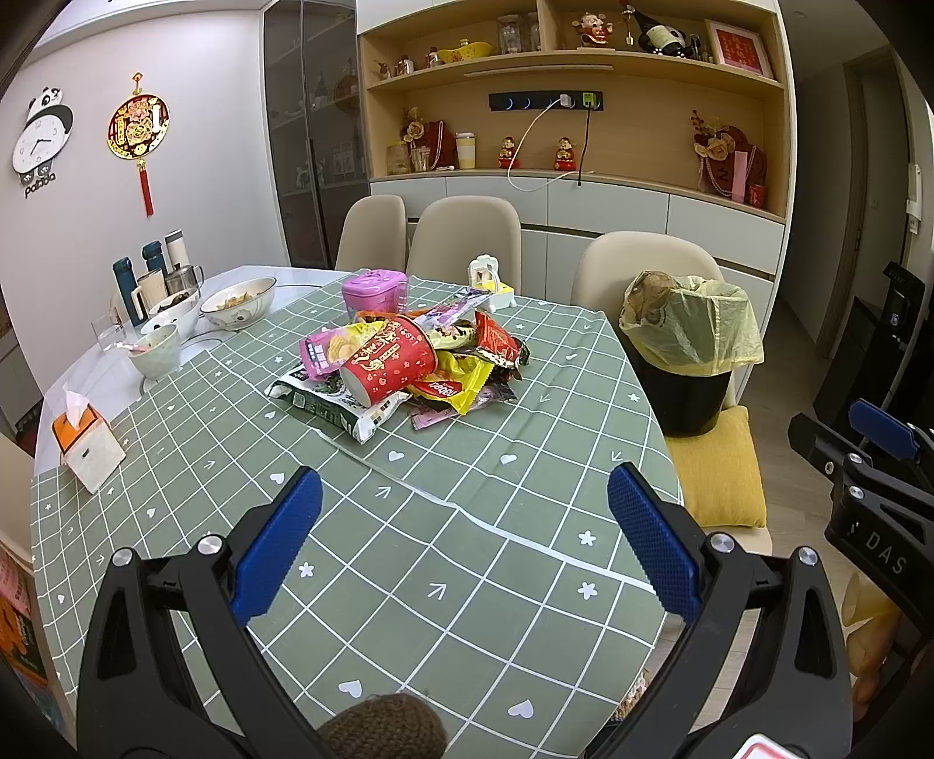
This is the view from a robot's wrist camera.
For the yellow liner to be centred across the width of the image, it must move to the left.
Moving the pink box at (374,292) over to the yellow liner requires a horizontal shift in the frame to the right.
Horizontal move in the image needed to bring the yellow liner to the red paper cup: left.
